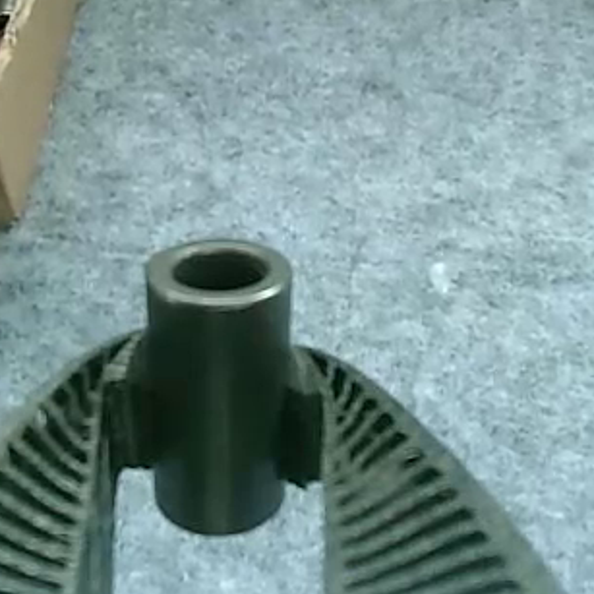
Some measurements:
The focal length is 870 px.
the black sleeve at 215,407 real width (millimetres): 19
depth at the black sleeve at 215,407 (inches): 4
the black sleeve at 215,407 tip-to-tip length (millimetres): 38
